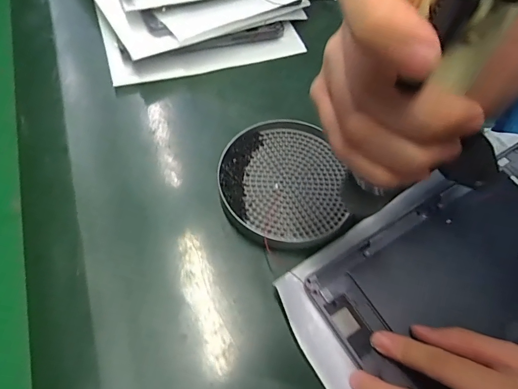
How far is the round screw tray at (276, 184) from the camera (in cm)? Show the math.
Edges: (216, 173), (346, 173)
True size ≈ 10.9 cm
Apparent size = 346 - 216 = 130 px
Focal length ≈ 380 px
Depth = focal length * true size / apparent size = 380 * 10.9 / 130 = 31.9 cm
